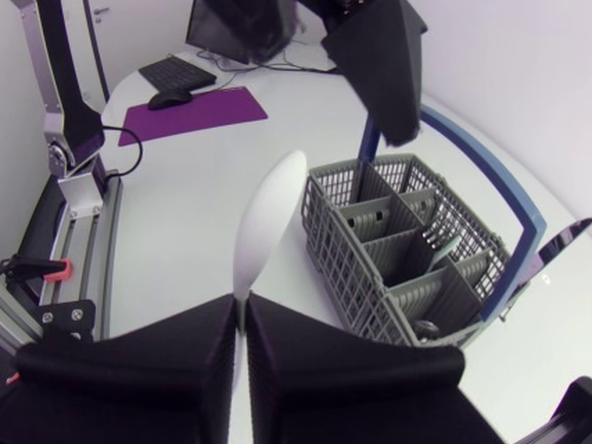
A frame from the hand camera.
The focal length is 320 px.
Q: distance between the basket at (411, 261) and the spot at (133, 160)? Give it in centimetres. Reply in plain English.
They're about 53.4 centimeters apart.
Which sits further from the lens, the spot at (300, 57) or the spot at (64, 103)? Reply in plain English.
The spot at (300, 57) is further.
Estimate the camera's range to the basket at (411, 261). Give it in centimetres. Reply in plain English.
Maybe 30.6 centimeters.
